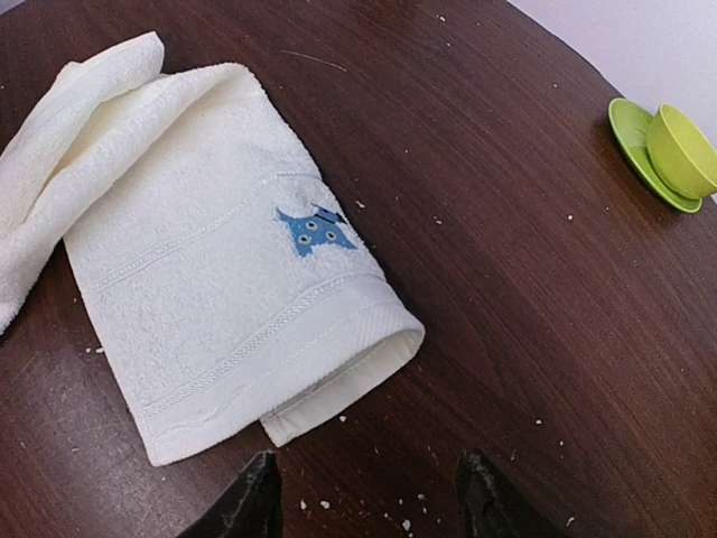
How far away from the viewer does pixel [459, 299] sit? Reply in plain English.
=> It's about 8.1 inches away.
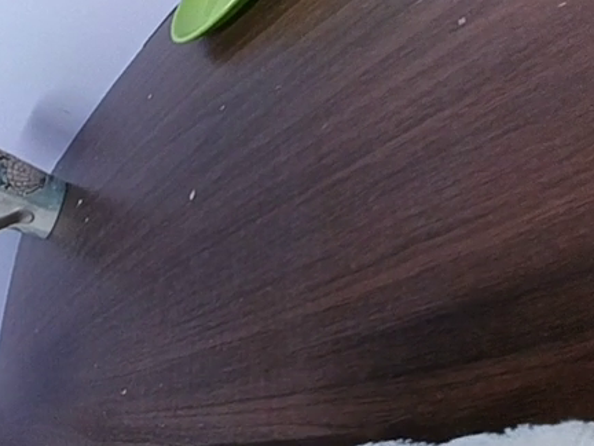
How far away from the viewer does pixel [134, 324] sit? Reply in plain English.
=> It's about 9.7 inches away.
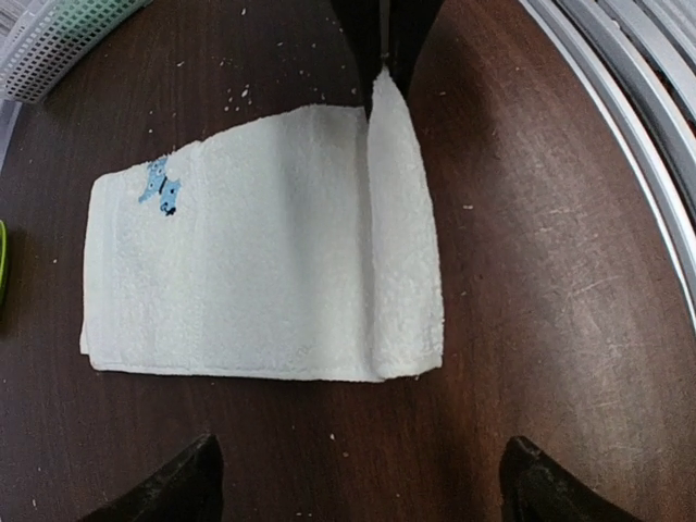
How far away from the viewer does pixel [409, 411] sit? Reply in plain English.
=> It's about 5.6 inches away.
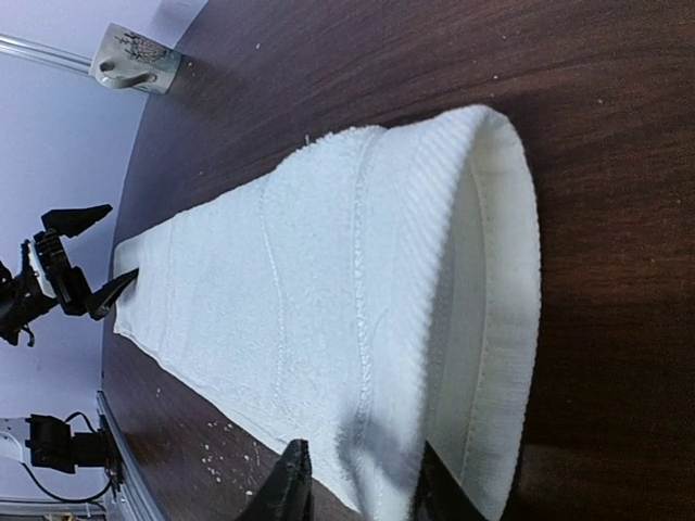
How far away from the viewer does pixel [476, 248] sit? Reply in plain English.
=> It's about 3.6 inches away.
